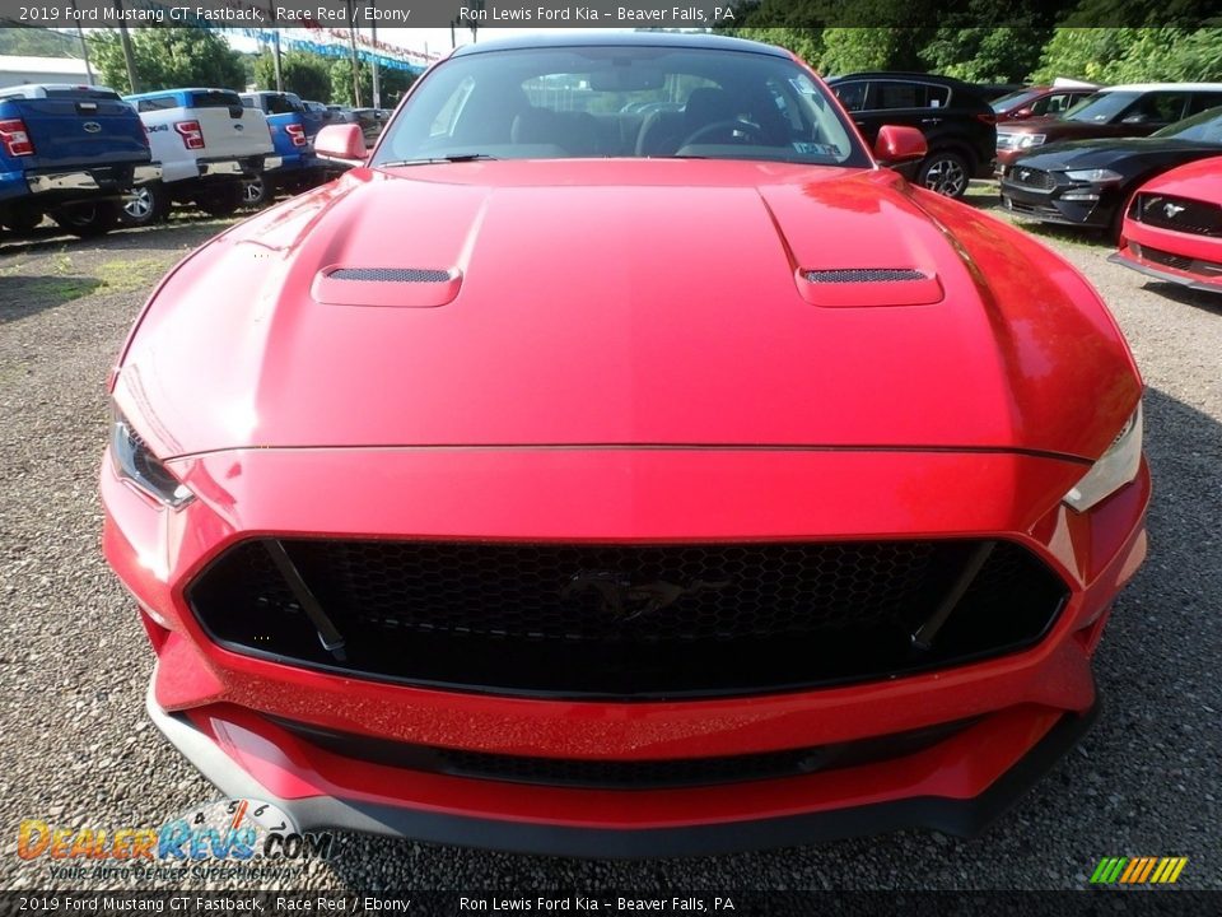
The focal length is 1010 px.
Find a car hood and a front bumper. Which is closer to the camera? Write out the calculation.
Car hood: at (628, 321), depth ≈ 187.7 cm
Front bumper: at (568, 503), depth ≈ 157.7 cm
Compare the depths: 157.7 < 187.7
Closer: front bumper
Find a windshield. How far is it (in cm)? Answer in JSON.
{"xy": [621, 107], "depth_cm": 317.3}
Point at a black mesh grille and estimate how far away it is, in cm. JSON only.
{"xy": [628, 610], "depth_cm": 168.6}
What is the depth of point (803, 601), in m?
1.738
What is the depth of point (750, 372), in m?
1.778
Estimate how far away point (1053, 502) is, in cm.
167.3
